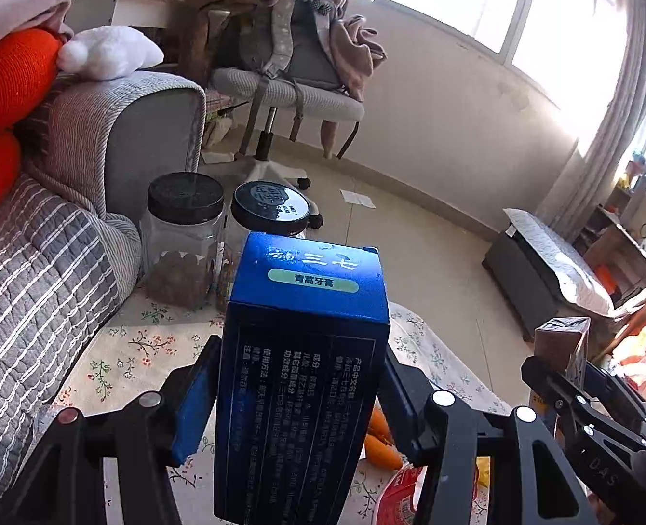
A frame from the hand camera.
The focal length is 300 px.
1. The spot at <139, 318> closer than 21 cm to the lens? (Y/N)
N
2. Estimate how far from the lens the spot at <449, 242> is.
From the lens, the spot at <449, 242> is about 149.9 cm away.
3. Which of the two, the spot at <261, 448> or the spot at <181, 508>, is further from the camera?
Between the spot at <261, 448> and the spot at <181, 508>, the greater distance from the camera belongs to the spot at <181, 508>.
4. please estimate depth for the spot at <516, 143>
The distance from the camera to the spot at <516, 143> is 141.6 cm.
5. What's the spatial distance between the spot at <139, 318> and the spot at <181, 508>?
As the crow flies, the spot at <139, 318> to the spot at <181, 508> is 24.0 cm.
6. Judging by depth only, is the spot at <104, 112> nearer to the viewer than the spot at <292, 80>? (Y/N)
Y
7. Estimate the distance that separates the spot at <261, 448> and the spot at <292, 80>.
As the crow flies, the spot at <261, 448> to the spot at <292, 80> is 84.1 cm.
